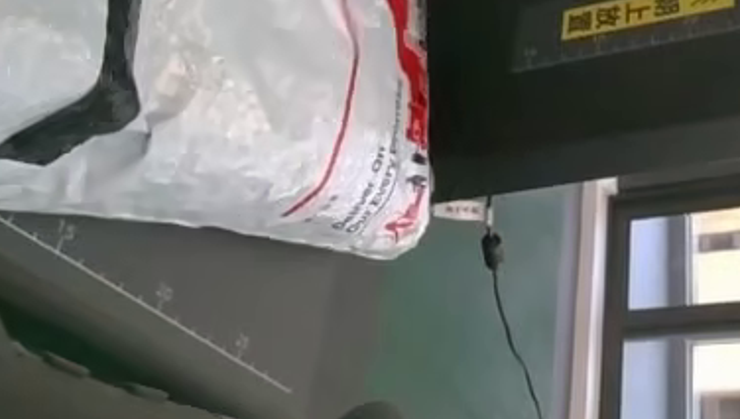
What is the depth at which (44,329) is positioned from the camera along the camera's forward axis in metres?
0.285

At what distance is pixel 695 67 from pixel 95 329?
0.871 ft

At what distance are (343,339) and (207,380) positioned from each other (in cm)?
9.4

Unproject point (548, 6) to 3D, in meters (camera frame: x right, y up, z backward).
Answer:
(0.092, 0.104, -0.431)

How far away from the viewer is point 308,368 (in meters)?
0.384

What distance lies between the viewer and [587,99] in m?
0.389

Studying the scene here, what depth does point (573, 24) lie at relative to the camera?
0.416 metres

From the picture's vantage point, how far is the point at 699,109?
354mm

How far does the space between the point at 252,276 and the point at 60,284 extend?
9.2cm

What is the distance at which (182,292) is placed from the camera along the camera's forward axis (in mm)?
324

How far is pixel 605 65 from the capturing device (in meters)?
0.394

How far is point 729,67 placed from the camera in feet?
1.166

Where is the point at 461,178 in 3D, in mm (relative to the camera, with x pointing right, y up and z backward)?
(46, 15, -419)

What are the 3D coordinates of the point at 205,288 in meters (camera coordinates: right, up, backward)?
(-0.061, -0.030, -0.335)

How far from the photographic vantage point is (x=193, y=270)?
330 millimetres
